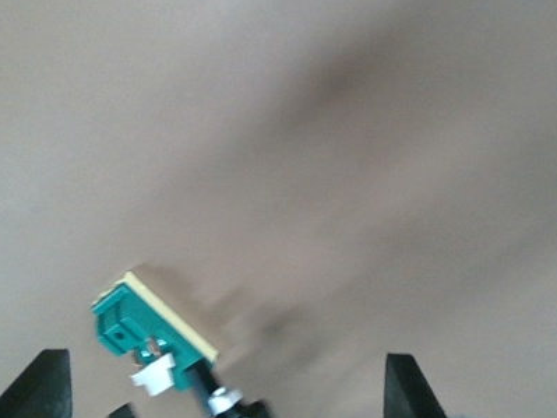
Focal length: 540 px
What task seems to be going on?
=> It looks like a tool with a flat pad is being used on a pale surface, perhaps to paint or wipe it.
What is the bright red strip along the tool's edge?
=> The strip along the tool's edge is pale yellow, not red.
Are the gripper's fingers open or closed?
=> The two dark fingers at the bottom are spread apart, so they look open.
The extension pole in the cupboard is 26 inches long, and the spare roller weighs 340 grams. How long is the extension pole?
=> The extension pole is 26 inches long.
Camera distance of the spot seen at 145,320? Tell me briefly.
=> I'd estimate 48.2 cm.
